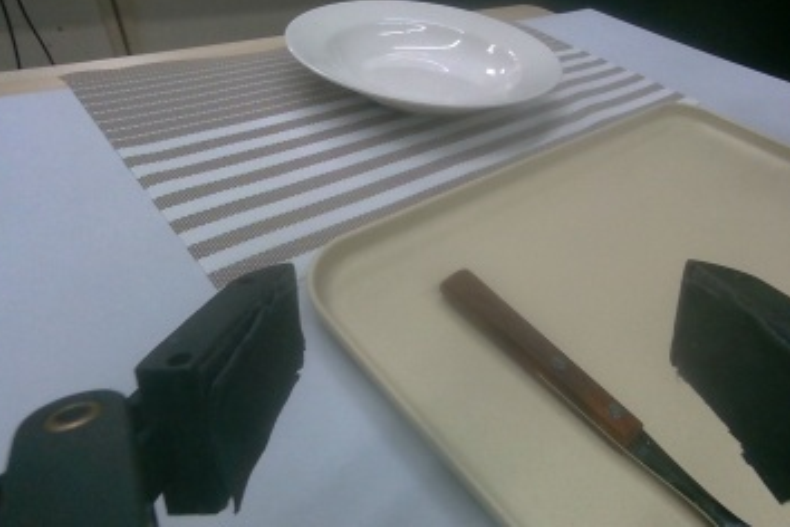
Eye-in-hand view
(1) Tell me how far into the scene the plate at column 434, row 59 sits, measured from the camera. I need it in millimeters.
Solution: 430 millimeters
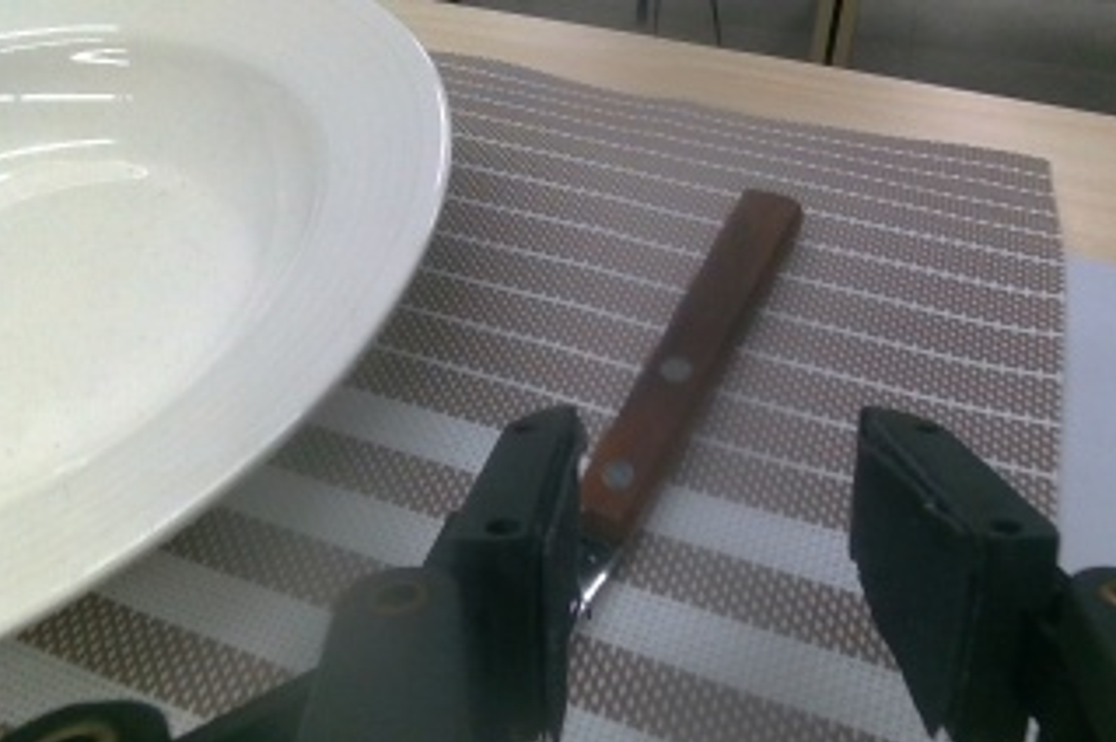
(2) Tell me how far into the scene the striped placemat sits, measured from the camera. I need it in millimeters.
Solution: 120 millimeters
